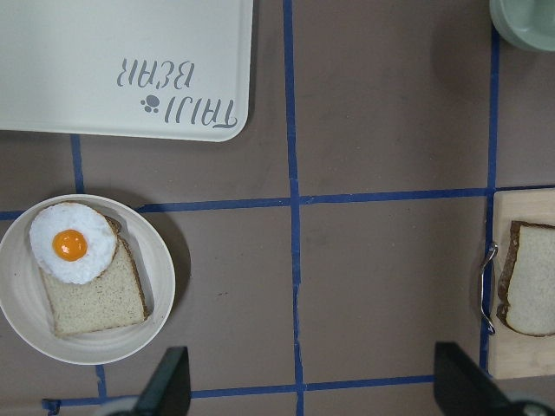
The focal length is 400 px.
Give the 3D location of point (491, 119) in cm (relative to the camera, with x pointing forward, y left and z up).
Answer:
(47.2, -24.8, 10.4)

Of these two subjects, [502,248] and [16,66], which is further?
[502,248]

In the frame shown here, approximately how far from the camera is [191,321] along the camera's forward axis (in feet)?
1.61

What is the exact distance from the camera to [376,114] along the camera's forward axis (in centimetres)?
46.5

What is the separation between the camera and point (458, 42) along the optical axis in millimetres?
457

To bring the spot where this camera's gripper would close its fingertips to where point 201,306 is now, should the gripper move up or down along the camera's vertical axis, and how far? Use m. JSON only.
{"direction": "down", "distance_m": 0.062}

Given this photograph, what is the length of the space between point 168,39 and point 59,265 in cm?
27.7

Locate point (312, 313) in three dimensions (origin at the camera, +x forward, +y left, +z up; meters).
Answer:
(0.497, -0.041, -0.130)

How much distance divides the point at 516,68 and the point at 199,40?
1.193 feet

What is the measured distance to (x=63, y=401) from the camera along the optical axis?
1.640 feet

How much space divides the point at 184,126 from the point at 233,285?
195 millimetres

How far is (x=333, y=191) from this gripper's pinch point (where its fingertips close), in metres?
0.33

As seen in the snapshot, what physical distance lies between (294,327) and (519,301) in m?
0.27

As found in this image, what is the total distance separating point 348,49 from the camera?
0.45 m

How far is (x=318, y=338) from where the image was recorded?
1.646 feet

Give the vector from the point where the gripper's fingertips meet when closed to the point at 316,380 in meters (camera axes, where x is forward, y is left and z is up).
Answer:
(0.350, -0.036, -0.160)

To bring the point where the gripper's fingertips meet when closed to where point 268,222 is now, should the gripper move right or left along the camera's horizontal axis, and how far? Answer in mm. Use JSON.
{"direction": "left", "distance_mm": 25}

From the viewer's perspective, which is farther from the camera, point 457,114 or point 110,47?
point 457,114

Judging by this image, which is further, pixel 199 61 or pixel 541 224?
pixel 541 224

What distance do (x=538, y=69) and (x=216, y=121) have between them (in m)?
0.38

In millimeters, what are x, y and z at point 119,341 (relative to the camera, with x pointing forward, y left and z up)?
(478, 190, -158)

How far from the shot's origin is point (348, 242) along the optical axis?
1.593 feet

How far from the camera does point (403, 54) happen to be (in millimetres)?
457

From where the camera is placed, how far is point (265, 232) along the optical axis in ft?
1.57

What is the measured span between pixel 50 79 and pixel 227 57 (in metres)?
0.20
